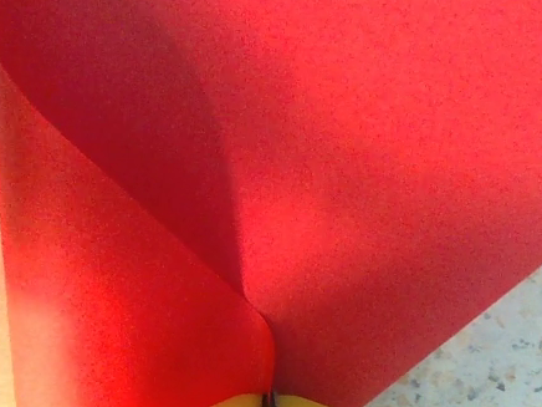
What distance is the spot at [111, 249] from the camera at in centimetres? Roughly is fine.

9 centimetres

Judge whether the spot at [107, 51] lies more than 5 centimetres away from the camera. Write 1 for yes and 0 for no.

1

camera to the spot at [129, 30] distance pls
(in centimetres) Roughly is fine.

8 centimetres

